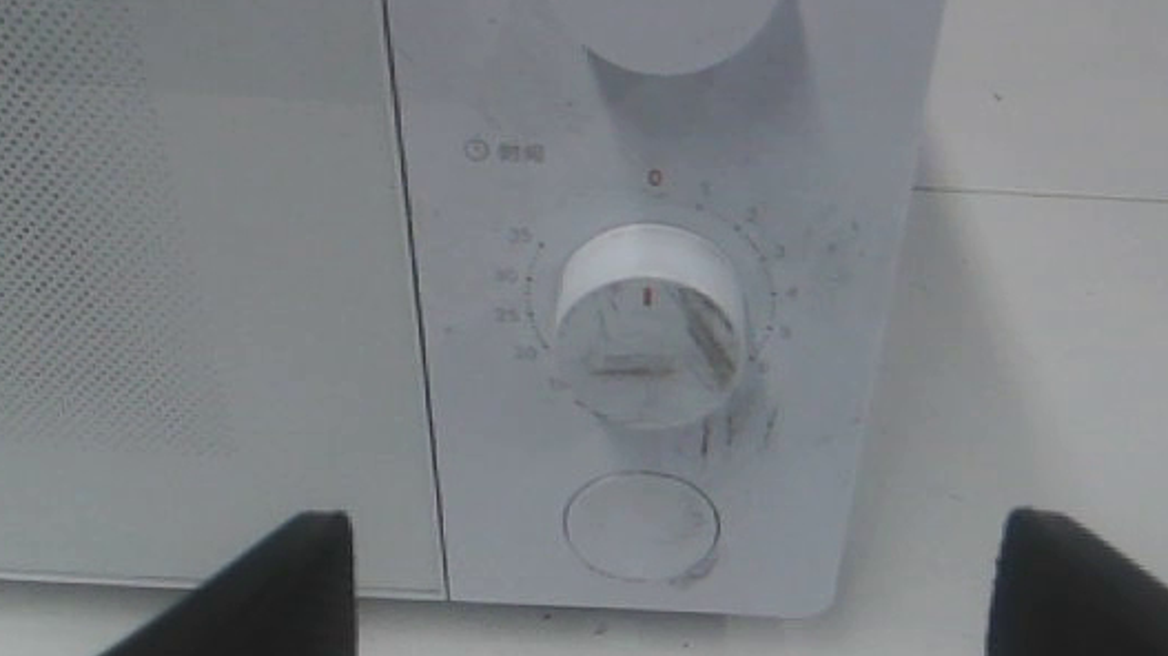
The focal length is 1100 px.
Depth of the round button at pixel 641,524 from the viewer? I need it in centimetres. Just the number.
25.5
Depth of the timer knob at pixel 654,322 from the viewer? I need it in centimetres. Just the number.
20.2
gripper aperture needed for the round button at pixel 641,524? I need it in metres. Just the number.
0.036
